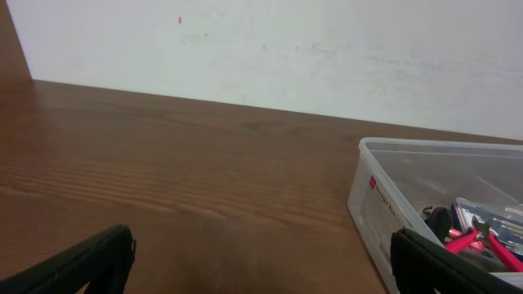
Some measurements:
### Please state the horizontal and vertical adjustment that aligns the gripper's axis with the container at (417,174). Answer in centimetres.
The sideways and vertical offset from the gripper's axis to the container at (417,174) is 21.1 centimetres right and 12.1 centimetres down.

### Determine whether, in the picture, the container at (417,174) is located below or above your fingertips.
The container at (417,174) appears above the fingertips in the picture.

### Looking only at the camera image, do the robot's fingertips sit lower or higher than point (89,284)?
In the camera image, the robot's fingertips appear higher than point (89,284).

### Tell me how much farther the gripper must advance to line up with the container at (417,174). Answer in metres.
0.239 metres ahead.

